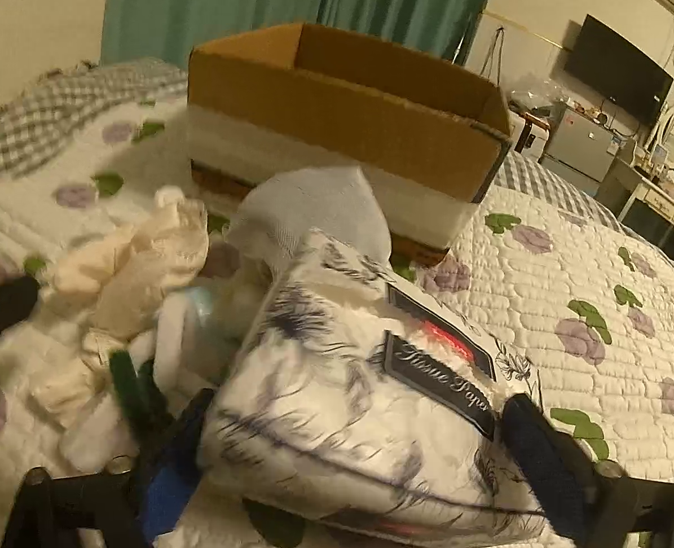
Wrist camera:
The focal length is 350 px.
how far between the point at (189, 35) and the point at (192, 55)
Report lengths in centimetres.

~101.9 centimetres

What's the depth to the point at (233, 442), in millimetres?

~63 millimetres

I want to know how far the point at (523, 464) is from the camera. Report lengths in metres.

~0.078 metres

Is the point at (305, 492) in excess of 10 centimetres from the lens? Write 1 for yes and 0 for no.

0

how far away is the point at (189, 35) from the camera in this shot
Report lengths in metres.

~0.867 metres

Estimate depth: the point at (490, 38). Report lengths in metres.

~1.528 metres

